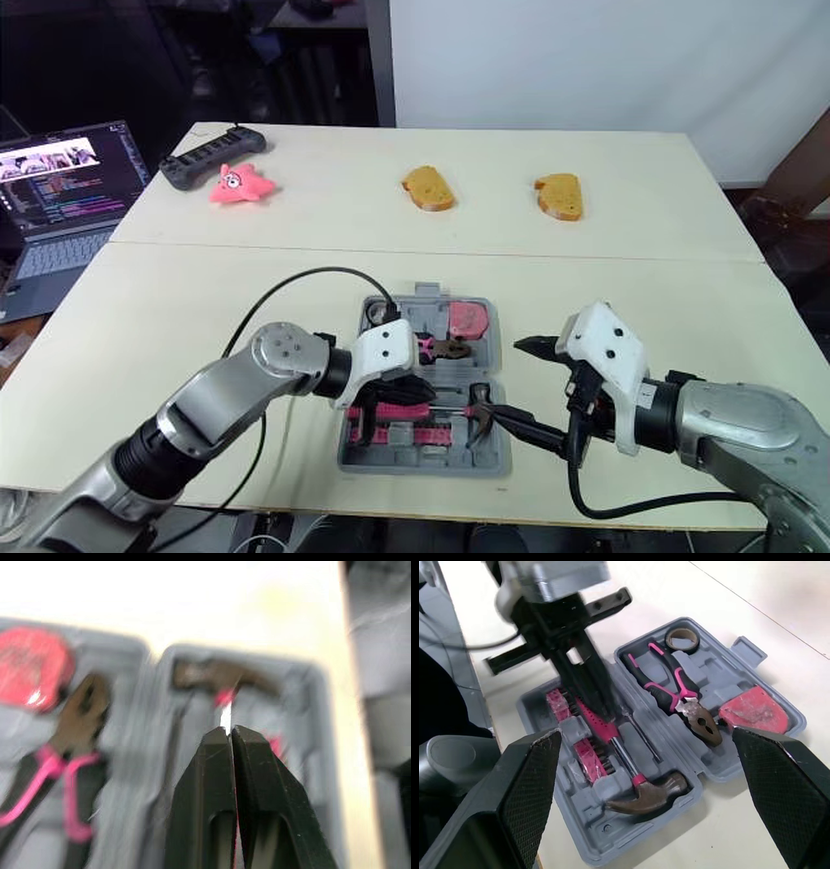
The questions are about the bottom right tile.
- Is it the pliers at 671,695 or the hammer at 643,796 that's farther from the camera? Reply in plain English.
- That would be the pliers.
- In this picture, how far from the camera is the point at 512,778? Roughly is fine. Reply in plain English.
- That's 6 centimetres.
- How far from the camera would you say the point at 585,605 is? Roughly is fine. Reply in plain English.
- Maybe 18 centimetres.
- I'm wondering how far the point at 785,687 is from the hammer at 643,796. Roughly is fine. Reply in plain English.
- Somewhere around 20 centimetres.
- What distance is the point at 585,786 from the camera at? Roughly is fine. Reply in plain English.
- It's about 24 centimetres away.
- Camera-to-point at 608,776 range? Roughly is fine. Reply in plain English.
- About 24 centimetres.
